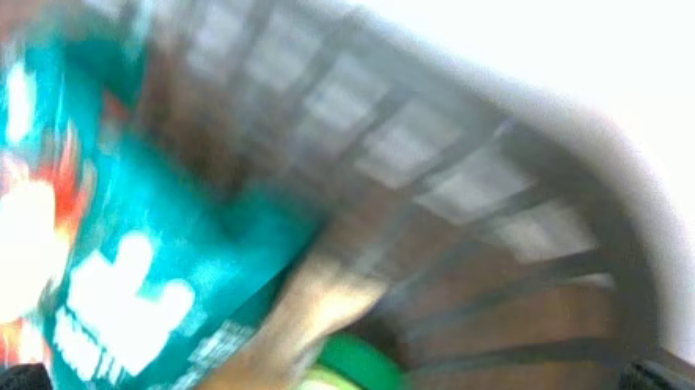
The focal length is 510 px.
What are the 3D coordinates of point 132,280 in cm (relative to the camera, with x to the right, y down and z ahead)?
(-10.6, 4.2, 24.7)

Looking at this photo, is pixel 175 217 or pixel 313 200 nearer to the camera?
pixel 175 217

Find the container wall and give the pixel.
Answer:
(532, 176)

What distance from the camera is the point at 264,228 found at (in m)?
0.269

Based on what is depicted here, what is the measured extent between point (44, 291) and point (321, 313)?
6.80 inches

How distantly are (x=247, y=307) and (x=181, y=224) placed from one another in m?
0.054

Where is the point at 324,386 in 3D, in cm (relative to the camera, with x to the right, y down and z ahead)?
(-1.4, 12.0, 31.4)

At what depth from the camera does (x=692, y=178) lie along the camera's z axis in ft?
1.002

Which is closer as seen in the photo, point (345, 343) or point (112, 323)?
point (112, 323)

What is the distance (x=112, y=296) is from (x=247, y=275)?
6.8 cm

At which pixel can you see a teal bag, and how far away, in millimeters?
(60, 255), 254 millimeters

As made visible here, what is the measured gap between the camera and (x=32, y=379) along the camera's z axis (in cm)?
8.6

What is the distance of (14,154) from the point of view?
11.09 inches

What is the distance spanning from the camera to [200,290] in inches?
9.55

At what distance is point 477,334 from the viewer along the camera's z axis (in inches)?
10.23

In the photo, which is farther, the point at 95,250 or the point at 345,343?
the point at 345,343

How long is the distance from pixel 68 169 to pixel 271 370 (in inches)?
7.32

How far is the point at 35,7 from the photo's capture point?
0.317 m

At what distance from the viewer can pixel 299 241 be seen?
26.9 centimetres
